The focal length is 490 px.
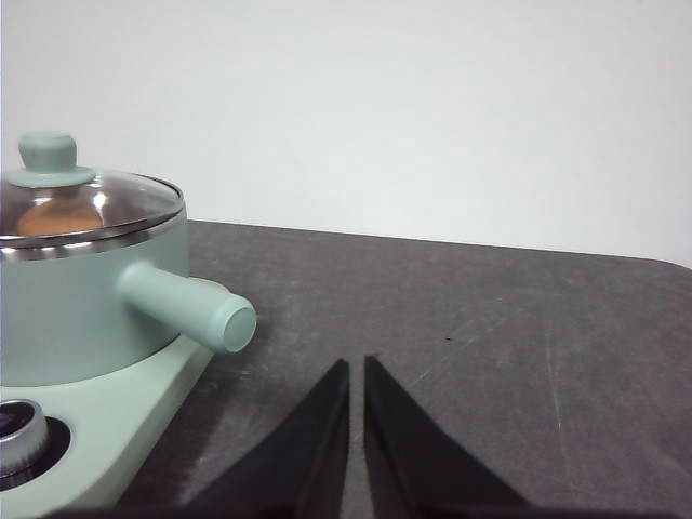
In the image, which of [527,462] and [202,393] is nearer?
[527,462]

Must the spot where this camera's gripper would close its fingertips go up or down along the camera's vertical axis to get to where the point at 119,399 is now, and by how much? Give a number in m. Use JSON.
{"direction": "down", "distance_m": 0.052}

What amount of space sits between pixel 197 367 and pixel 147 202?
0.383ft

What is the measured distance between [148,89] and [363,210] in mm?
355

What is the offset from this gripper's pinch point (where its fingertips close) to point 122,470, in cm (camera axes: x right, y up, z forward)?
(-11.8, -7.8, 12.5)

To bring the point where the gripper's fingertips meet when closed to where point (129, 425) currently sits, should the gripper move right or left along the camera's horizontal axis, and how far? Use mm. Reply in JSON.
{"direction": "left", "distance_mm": 122}

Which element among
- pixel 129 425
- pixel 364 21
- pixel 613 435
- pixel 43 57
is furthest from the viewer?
pixel 43 57

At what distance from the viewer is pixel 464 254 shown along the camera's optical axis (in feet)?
2.316

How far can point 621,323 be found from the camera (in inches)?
21.01

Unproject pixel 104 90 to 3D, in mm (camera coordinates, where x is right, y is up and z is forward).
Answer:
(-362, 243, 708)

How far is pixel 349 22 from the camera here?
65.0cm

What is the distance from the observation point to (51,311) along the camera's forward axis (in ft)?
0.893

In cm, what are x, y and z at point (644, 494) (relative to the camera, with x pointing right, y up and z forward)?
(18.5, -15.1, 31.1)

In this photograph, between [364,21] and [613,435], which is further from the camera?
[364,21]

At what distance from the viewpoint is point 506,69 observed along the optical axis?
2.154ft

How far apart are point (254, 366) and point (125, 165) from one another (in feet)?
1.593

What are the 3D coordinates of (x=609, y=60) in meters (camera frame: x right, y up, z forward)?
(0.333, 0.260, 0.641)

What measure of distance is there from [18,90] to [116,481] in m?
0.702

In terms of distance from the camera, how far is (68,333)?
0.921 ft

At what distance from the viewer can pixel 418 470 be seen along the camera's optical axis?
73 millimetres

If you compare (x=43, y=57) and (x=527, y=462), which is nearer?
(x=527, y=462)

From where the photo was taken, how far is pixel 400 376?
414 mm

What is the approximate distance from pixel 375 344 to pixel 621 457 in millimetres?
212

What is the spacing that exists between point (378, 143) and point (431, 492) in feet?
2.193

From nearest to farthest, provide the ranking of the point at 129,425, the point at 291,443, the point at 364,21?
1. the point at 291,443
2. the point at 129,425
3. the point at 364,21

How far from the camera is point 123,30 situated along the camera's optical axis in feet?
2.214

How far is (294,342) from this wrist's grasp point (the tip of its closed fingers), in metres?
0.339
